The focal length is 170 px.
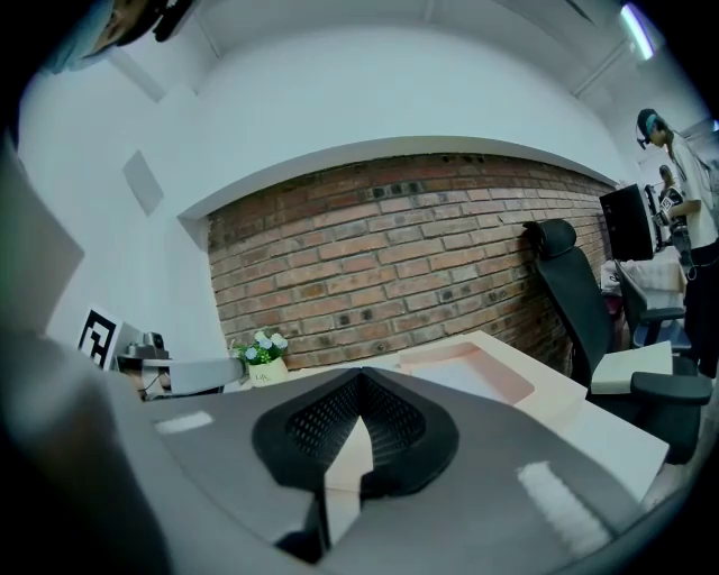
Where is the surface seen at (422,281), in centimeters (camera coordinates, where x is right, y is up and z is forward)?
(20.7, 1.1, 55.3)

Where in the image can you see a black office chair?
(575,295)

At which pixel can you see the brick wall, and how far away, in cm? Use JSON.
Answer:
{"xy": [382, 271], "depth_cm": 55.5}

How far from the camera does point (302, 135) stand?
0.41 meters

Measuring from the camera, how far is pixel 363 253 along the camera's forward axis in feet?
1.84

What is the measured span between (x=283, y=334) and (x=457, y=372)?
0.54m

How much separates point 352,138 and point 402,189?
24.5 centimetres

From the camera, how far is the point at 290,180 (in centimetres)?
56.2

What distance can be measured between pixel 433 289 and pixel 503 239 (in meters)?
0.38

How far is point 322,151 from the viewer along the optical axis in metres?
0.42

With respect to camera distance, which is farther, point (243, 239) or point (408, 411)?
point (243, 239)

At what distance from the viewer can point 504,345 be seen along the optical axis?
0.28 m

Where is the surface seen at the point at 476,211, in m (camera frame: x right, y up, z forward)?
(0.445, 0.282, 0.552)

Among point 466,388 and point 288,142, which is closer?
point 466,388

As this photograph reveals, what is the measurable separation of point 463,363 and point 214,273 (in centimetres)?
91.2

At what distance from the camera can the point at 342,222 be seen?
561 millimetres

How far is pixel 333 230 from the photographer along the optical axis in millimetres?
560

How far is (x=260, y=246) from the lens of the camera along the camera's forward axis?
0.56m
